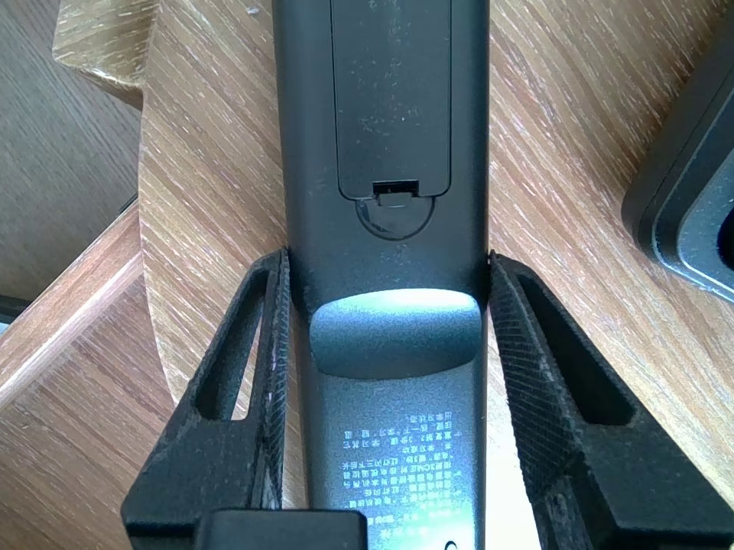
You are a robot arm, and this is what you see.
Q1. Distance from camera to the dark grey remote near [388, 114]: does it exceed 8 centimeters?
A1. Yes.

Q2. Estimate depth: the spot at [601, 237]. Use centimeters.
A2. 16.0 centimeters.

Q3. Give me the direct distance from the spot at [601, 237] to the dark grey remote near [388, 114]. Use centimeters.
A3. 9.0 centimeters.

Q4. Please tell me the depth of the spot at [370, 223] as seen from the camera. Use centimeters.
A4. 11.3 centimeters.

